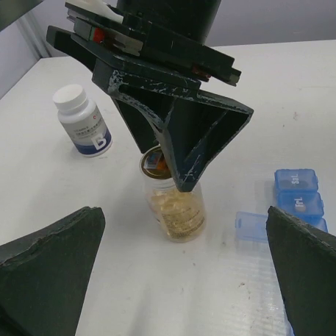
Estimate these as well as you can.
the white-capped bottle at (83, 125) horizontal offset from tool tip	12.5 cm left
